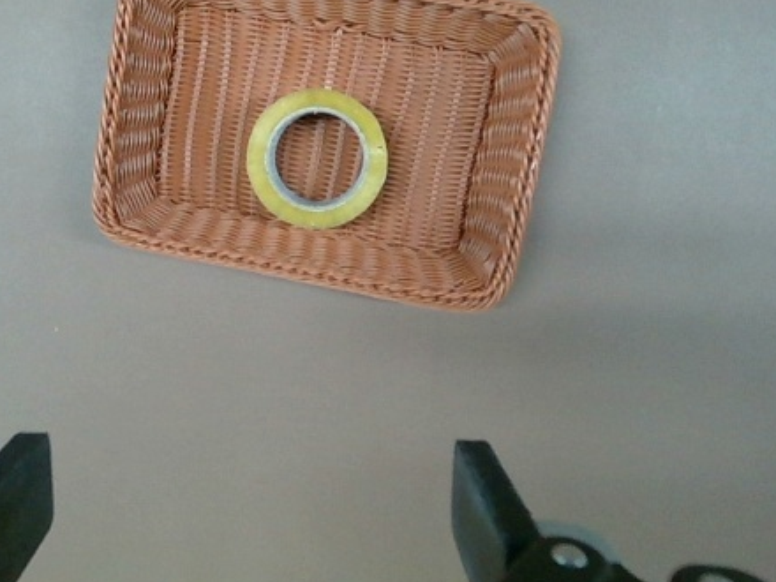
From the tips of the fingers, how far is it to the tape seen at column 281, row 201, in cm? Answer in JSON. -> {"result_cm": 41.2}
